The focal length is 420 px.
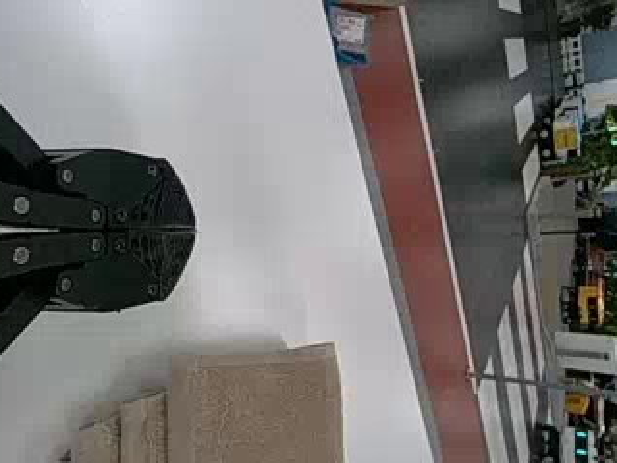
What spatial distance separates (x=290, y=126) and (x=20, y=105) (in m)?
0.223

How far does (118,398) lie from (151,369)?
0.025 meters

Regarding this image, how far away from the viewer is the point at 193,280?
30.7cm

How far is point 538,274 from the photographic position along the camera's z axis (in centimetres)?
663.4

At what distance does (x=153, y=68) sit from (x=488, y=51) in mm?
5482

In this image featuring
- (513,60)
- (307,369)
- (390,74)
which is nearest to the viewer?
(307,369)

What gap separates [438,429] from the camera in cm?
280.1

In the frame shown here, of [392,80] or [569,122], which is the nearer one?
[392,80]

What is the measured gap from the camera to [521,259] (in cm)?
569.8

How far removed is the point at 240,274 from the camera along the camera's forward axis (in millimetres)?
343

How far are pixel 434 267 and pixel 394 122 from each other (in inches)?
42.10

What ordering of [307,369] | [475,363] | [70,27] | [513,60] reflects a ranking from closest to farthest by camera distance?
[70,27] → [307,369] → [475,363] → [513,60]

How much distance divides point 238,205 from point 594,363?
805.3cm

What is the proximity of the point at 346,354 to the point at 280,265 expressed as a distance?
0.475 ft

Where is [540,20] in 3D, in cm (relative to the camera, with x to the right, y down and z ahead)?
(539.5, -491.1, 928.3)

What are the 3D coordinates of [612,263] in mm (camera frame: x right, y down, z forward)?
(8939, 941, 11677)

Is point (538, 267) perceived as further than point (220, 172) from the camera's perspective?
Yes

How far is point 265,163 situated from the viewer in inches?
14.65

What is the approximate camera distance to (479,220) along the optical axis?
155.91 inches

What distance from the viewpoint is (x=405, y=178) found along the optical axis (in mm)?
2602

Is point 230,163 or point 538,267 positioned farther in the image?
point 538,267

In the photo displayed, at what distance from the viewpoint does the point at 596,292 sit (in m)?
8.036

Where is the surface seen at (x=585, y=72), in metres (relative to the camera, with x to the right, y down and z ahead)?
(8.726, -5.025, 12.529)
